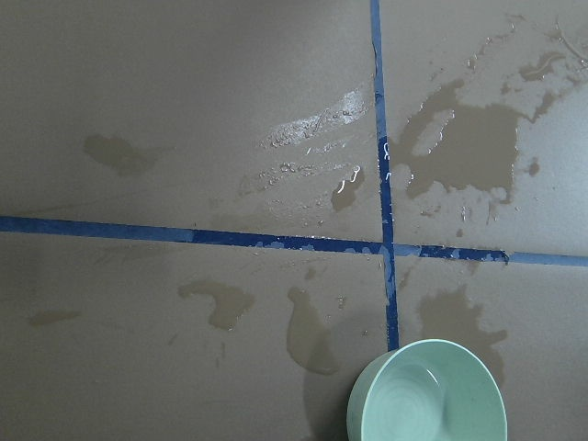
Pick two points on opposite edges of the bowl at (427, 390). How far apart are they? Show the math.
Actual size: about 10.9 cm
Opposite edges: (353, 390), (498, 390)
Size in the image = 498 - 353 = 145 px
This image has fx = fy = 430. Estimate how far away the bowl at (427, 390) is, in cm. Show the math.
Depth = focal length * actual size / size in the image = 430 * 10.9 / 145 = 32.3 cm
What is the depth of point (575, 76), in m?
0.486
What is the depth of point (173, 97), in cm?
32.2
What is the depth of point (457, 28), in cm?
43.7
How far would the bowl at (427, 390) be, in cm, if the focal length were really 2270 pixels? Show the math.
Depth = focal length * actual size / size in the image = 2270 * 10.9 / 145 = 170.6 cm
